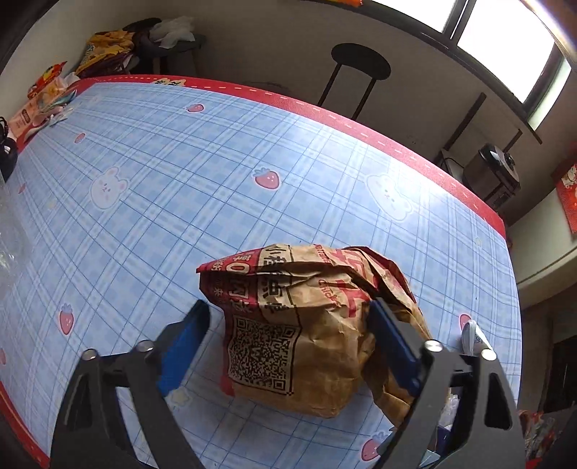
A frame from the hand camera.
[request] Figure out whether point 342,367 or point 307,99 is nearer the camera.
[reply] Point 342,367
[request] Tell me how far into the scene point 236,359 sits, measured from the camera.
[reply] 10.1 centimeters
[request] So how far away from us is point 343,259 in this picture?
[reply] 10.8 centimeters
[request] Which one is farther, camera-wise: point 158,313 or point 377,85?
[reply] Point 377,85
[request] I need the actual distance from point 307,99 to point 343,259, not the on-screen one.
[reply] 116.5 centimeters
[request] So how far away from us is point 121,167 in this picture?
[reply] 20.6 centimeters
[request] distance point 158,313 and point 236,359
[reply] 9.0 centimeters
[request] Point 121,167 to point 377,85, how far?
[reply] 109.8 centimeters
